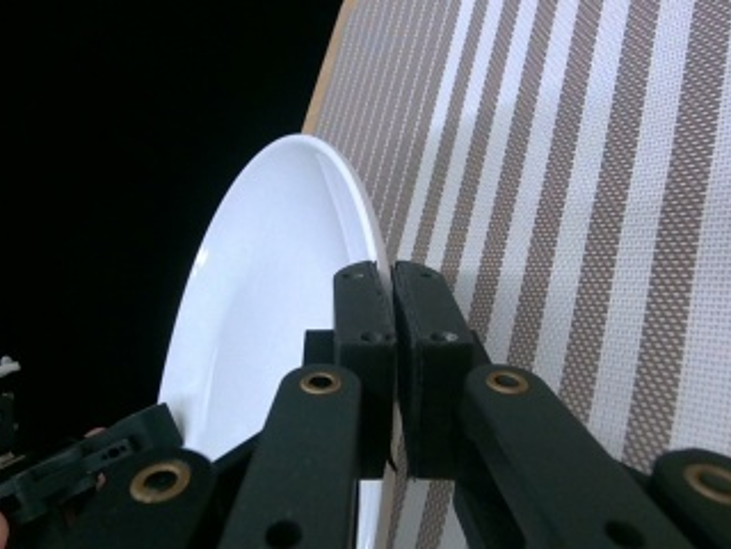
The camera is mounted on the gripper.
Who's closer to the camera, the placemat at <595, 172> or the point at <540, 117>?
Answer:
The placemat at <595, 172>
The plate at <261, 300> — depth? A rough figure will do.
Answer:
About 8 inches
Give me the range from the camera to the point at <14, 490>. A rough figure will do.
Answer:
About 8 inches
Estimate the camera's range to the point at <480, 227>. A rough figure will do.
Answer:
About 8 inches
Let me know the depth of the point at <270, 250>. A rough figure will do.
Answer:
About 8 inches
Can you tell how far the point at <282, 252> is from the camera? A rough figure will do.
Answer:
About 8 inches
Is the gap between the camera and the point at <135, 435> smaller than 5 inches? Return a boolean.
Answer:
False
Where along the depth axis is the point at <5, 524>, counting from the camera? A rough figure will do.
Answer:
About 8 inches
